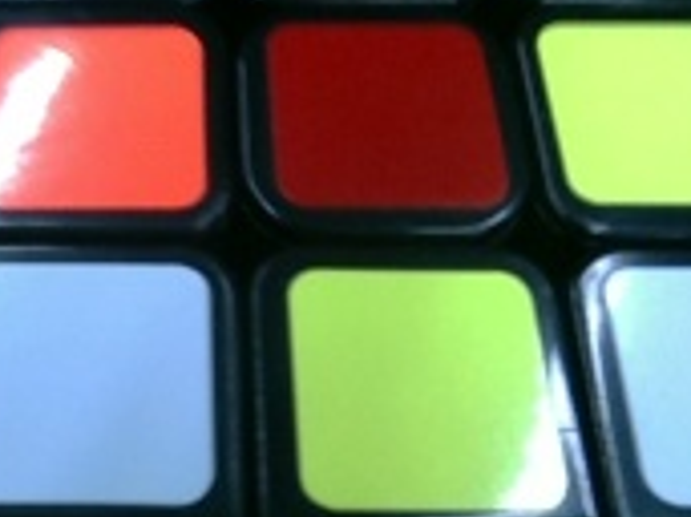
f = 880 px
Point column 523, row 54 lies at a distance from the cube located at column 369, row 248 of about 2.1 centimetres.
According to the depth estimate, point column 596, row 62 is 7.2 centimetres from the camera.
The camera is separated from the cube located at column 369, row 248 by 6.2 centimetres.
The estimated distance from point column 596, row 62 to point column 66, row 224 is 4.1 centimetres.
